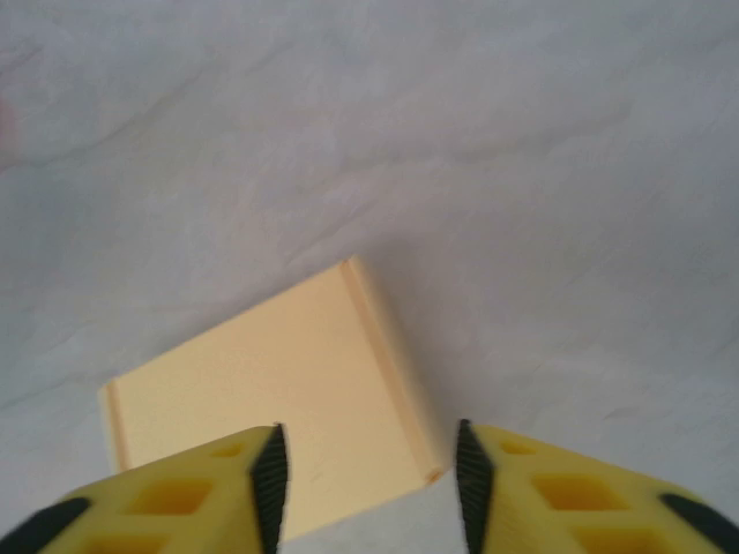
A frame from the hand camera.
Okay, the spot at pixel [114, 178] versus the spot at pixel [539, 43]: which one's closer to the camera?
That would be the spot at pixel [539, 43].

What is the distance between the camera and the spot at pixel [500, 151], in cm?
The spot at pixel [500, 151] sits about 24.3 cm away.

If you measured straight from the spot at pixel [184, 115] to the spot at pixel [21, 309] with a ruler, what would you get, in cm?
Straight line: 18.5 cm.

